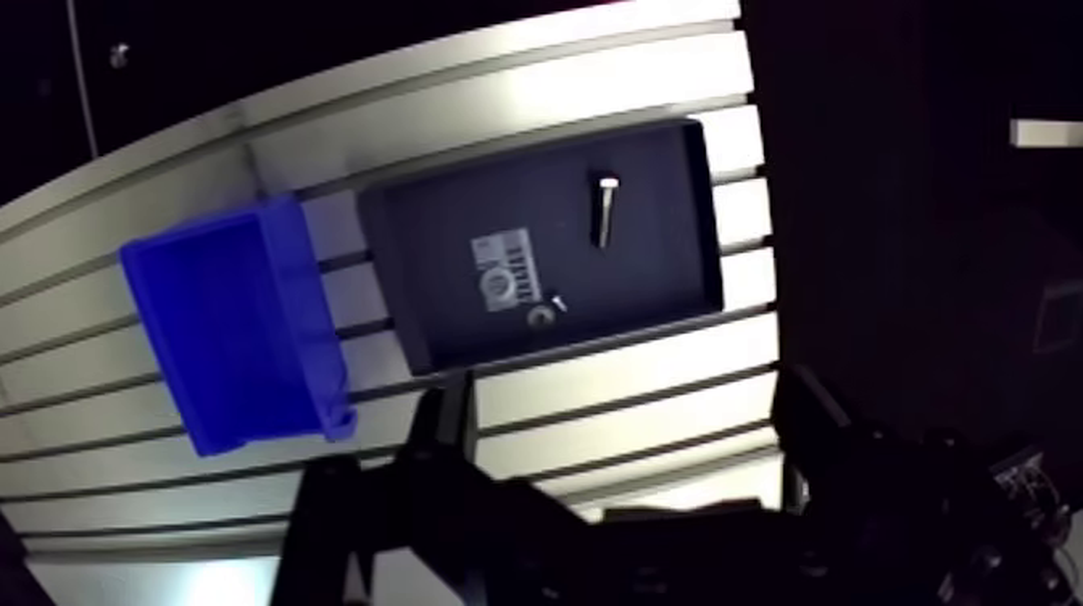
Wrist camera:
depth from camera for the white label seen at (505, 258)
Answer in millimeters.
Looks like 394 millimeters.
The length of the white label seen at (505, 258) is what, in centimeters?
around 5.0 centimeters
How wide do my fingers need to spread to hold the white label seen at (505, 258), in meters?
It's about 0.034 meters across.
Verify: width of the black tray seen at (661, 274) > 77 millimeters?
Yes.
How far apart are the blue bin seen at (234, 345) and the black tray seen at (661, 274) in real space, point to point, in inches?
It's about 12.0 inches.
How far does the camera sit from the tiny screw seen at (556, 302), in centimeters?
Estimated at 40.2 centimeters.
